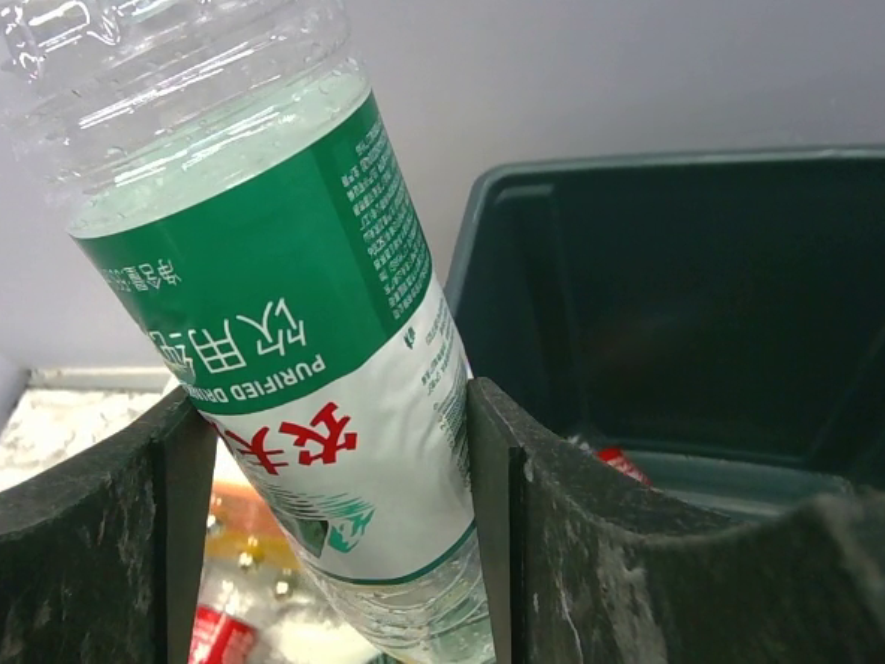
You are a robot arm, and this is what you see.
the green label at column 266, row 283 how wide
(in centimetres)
5.2 centimeters
